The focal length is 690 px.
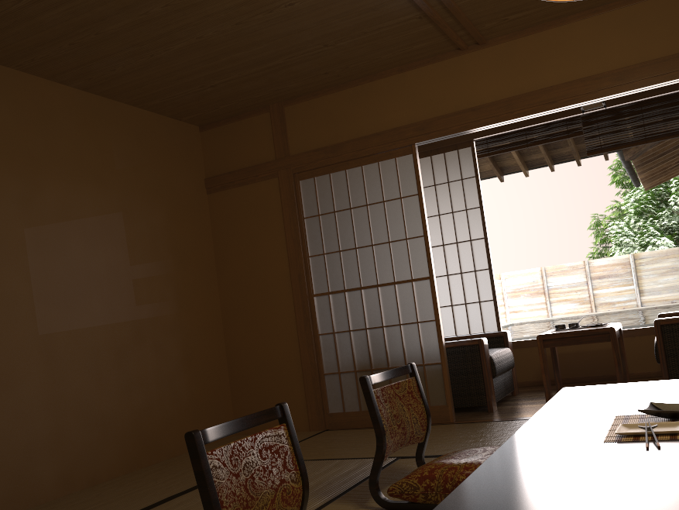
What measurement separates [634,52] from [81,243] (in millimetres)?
3606

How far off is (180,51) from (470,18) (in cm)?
176

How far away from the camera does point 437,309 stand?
15.4ft

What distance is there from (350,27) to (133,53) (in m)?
1.29

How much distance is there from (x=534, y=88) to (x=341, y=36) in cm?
129

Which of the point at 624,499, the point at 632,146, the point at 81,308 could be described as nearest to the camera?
the point at 624,499

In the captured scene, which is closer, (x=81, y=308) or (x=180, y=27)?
(x=180, y=27)

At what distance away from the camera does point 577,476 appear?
61.4 inches

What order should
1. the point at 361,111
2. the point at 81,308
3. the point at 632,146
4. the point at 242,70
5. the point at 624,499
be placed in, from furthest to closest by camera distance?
the point at 632,146 → the point at 361,111 → the point at 242,70 → the point at 81,308 → the point at 624,499

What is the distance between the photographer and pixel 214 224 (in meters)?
5.55

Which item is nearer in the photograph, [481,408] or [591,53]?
[591,53]

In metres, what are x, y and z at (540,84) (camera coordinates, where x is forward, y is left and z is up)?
(4.42, -1.29, 1.09)

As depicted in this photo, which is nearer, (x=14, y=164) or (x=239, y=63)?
(x=14, y=164)

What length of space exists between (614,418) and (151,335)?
3.38 metres

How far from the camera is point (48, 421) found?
391cm

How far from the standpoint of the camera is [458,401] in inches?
195

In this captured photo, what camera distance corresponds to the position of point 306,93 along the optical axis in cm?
518

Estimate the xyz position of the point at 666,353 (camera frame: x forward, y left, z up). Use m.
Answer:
(4.35, -2.10, -0.63)

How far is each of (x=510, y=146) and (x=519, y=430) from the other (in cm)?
445

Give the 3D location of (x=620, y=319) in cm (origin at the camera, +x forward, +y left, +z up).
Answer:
(865, -357, -82)

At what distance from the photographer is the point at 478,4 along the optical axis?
402 centimetres

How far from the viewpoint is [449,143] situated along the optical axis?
642 centimetres

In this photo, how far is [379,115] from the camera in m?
4.92
